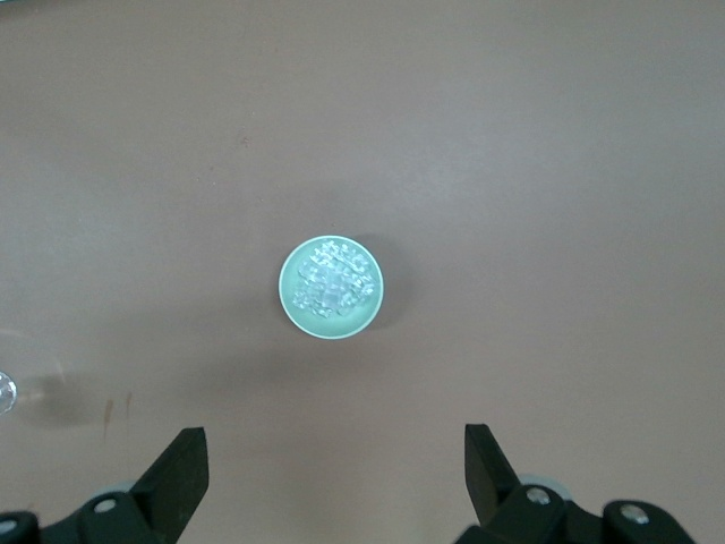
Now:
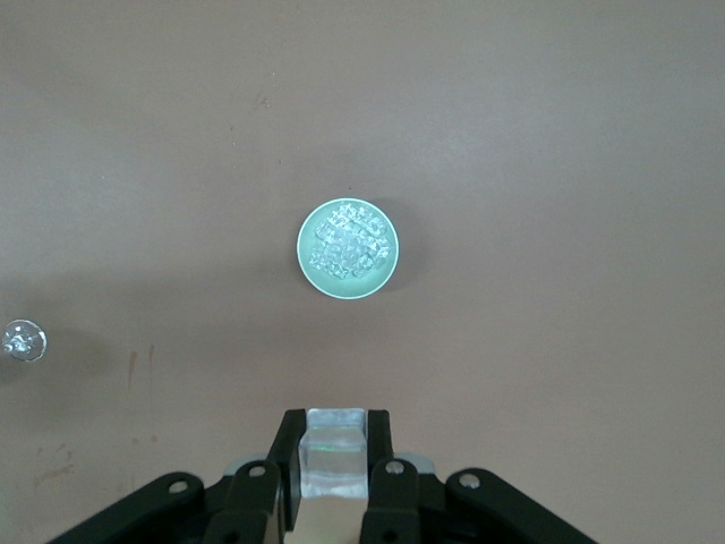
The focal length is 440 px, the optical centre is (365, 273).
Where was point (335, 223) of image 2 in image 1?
[318, 261]
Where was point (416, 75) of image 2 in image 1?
[395, 112]
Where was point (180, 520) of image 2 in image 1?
on the gripper
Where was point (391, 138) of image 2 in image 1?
[372, 175]
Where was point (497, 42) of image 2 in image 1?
[474, 79]
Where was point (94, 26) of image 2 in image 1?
[74, 71]
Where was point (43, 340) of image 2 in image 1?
[13, 391]
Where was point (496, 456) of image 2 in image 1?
hidden
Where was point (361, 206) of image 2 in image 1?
[344, 243]
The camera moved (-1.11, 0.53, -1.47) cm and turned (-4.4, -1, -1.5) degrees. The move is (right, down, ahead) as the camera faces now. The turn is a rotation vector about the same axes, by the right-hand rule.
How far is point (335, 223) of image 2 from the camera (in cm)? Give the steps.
Same point in image 1: (318, 261)
Lens distortion: small
With the camera's turn undone = (318, 261) rotated by (4.4, 1, 1.5) degrees = (326, 226)
Parallax in x = 326 - 335 = -9 px, too small to triangulate
Depth by eye: about 59.9 cm
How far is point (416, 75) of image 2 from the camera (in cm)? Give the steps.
Same point in image 1: (395, 112)
Lens distortion: small
With the camera's turn undone = (395, 112) rotated by (4.4, 1, 1.5) degrees = (409, 73)
Parallax in x = 409 - 416 = -7 px, too small to triangulate
Depth by eye: about 58.3 cm
